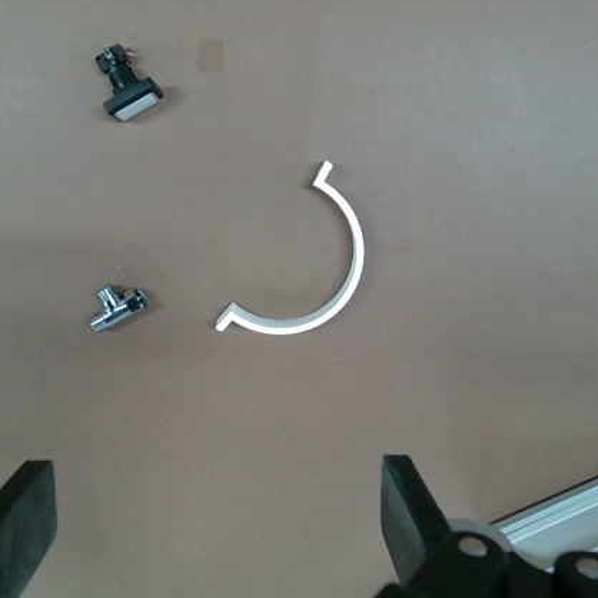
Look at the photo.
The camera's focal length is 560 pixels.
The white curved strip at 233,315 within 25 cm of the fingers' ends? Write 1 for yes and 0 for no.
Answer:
0
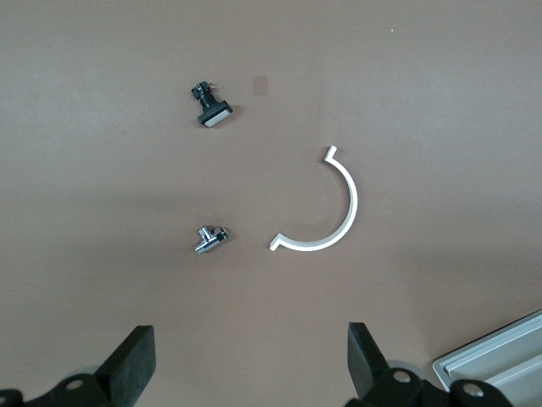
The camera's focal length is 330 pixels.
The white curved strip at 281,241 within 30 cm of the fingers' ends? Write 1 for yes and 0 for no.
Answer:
0
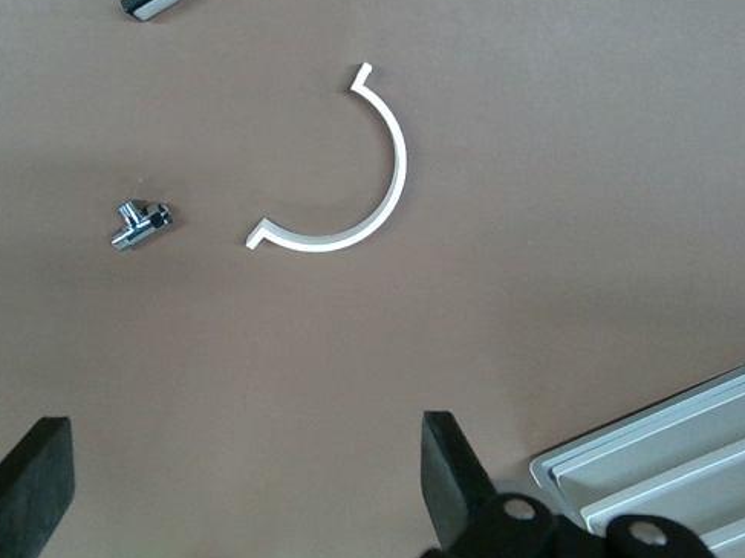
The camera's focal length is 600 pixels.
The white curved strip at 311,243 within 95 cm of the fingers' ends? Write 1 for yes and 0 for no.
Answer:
1
